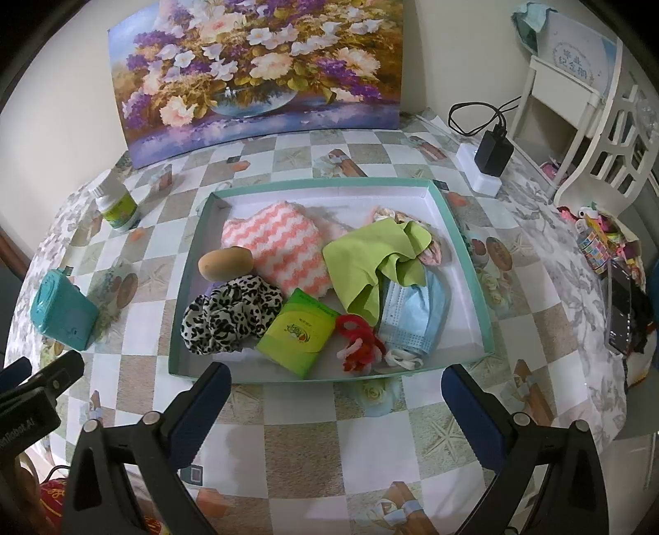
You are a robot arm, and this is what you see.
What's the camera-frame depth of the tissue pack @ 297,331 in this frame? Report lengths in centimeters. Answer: 20.2cm
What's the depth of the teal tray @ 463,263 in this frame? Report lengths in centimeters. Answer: 24.5cm
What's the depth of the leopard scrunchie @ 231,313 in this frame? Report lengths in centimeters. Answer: 18.9cm
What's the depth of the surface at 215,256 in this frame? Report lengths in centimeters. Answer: 18.8cm
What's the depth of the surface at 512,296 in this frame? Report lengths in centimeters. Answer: 25.1cm
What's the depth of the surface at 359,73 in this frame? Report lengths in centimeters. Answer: 33.7cm
